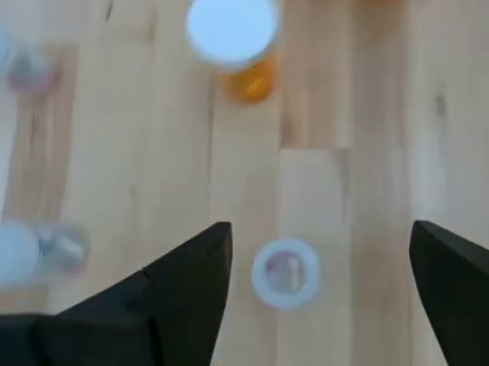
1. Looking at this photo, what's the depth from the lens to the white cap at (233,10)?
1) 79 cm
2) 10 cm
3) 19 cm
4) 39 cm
3
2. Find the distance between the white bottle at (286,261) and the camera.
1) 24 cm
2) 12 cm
1
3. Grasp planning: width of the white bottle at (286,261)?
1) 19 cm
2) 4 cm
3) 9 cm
2
